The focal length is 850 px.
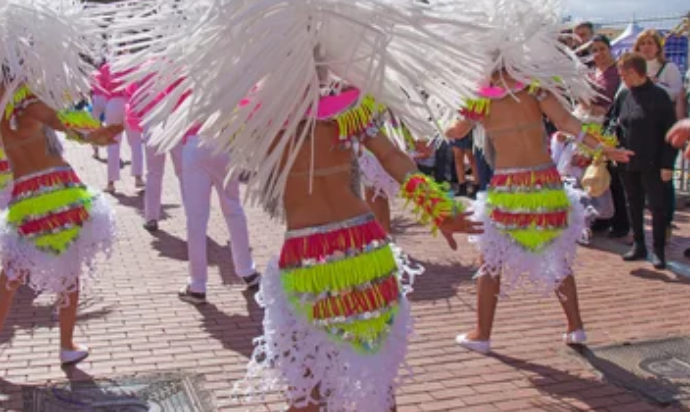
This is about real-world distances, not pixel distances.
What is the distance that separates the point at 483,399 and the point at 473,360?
2.05ft

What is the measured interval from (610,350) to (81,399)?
128 inches

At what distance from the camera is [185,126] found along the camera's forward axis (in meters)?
3.26

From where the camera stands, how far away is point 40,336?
222 inches

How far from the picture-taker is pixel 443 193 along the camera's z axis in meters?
3.27

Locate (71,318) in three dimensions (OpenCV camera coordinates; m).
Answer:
(-1.63, 0.67, 5.01)

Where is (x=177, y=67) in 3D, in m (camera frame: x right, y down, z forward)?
(-0.64, -0.53, 3.20)

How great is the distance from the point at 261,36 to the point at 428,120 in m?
0.84

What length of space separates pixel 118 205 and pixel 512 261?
715cm

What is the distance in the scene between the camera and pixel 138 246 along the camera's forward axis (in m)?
8.56

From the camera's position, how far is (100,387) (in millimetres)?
4777

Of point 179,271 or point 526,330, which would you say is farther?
point 179,271

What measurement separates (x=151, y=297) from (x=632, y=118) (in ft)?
15.4

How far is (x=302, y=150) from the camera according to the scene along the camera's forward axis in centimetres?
338

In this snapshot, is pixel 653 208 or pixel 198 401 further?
pixel 653 208

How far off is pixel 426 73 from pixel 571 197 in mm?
2251

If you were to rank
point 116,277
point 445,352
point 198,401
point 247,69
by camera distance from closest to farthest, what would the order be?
point 247,69 < point 198,401 < point 445,352 < point 116,277

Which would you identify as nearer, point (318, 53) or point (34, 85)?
point (318, 53)

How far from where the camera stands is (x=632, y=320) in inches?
244

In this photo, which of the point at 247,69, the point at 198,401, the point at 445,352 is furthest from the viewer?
the point at 445,352

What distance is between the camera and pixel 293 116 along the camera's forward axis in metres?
3.14

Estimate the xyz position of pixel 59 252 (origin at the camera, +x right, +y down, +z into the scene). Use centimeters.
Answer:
(-161, 26, 472)

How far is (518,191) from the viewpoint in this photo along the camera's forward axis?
5.16 m
